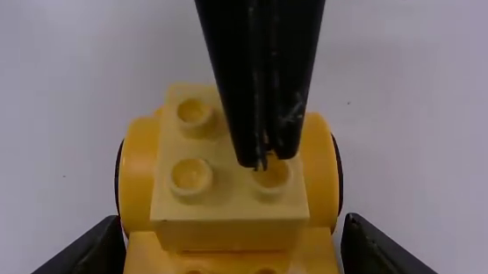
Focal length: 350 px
The lateral offset of the block at pixel [211, 205] from the gripper fingertips is 0.5 cm left.
